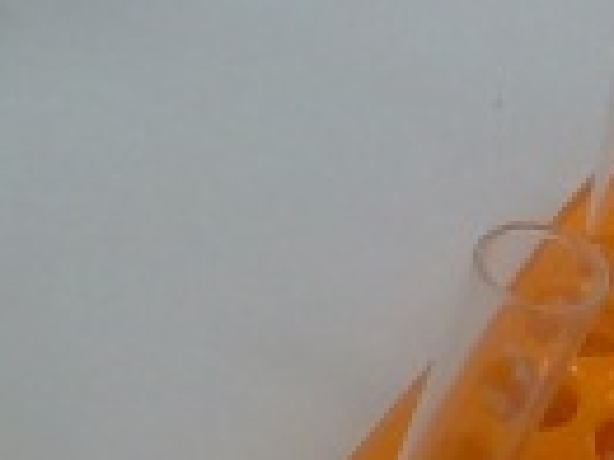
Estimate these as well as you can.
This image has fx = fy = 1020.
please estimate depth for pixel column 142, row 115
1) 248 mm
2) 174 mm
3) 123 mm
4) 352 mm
4
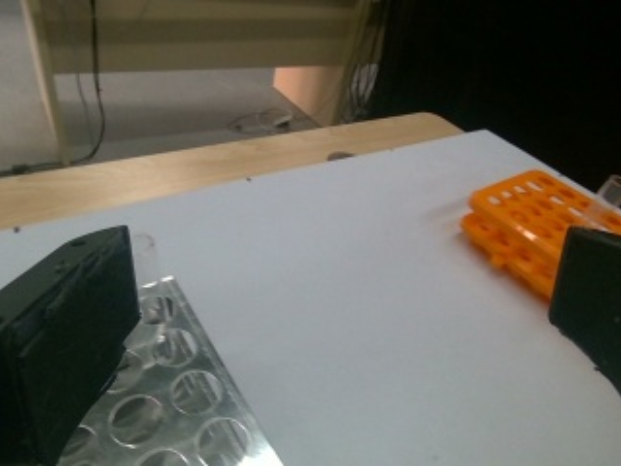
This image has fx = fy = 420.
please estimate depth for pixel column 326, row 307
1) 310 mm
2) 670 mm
1
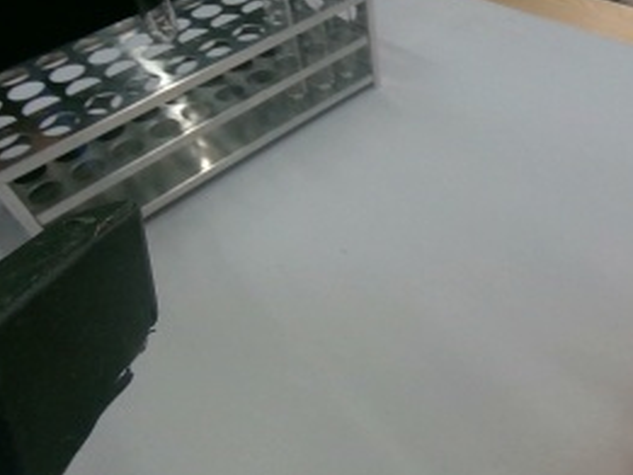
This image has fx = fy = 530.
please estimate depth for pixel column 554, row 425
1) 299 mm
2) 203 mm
2
